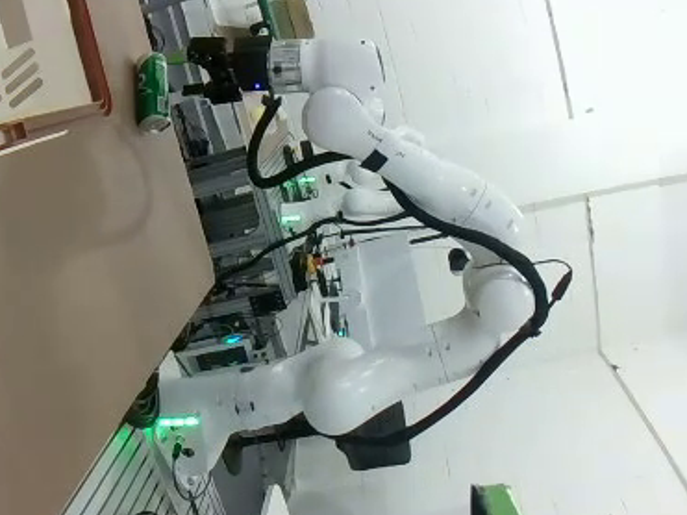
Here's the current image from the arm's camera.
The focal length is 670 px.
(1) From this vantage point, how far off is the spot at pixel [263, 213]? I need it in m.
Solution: About 2.72 metres
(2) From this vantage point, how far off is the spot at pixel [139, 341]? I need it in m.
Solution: About 0.89 metres
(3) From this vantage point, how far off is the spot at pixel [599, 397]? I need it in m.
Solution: About 4.21 metres
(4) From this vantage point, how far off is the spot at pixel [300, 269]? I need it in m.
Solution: About 2.97 metres
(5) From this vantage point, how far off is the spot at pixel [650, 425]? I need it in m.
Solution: About 3.71 metres
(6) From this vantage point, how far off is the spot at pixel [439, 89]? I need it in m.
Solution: About 4.40 metres
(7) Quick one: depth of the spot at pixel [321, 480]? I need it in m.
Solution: About 4.26 metres
